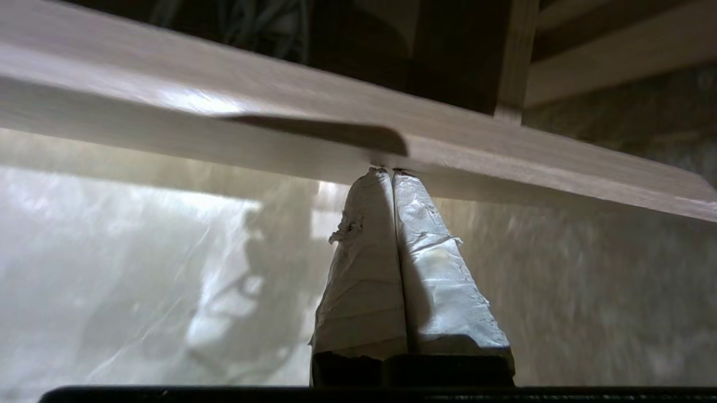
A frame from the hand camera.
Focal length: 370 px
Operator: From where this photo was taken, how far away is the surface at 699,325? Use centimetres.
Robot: 19.2
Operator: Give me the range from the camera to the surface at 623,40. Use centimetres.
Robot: 19.2
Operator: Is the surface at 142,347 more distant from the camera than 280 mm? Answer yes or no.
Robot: Yes.
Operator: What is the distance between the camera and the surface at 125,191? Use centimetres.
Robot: 47.7
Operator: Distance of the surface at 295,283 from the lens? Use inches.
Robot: 21.8
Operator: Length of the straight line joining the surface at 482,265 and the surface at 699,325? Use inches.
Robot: 7.2
